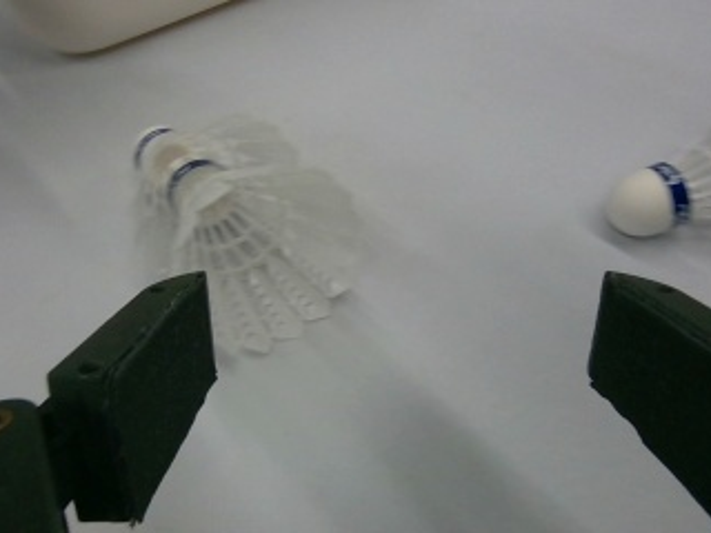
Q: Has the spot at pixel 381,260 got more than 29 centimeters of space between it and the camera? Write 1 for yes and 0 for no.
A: 0
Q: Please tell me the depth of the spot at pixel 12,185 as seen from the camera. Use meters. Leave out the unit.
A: 0.218
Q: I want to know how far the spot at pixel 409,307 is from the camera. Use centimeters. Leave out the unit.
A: 17.4
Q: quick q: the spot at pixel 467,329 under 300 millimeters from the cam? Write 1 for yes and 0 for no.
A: 1
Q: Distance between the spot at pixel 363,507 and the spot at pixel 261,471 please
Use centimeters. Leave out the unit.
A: 3.1
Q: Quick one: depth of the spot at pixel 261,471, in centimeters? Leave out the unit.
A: 13.9
